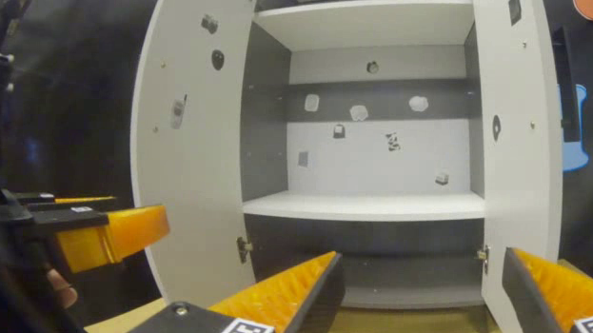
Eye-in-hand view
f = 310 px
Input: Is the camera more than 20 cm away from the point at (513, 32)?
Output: yes
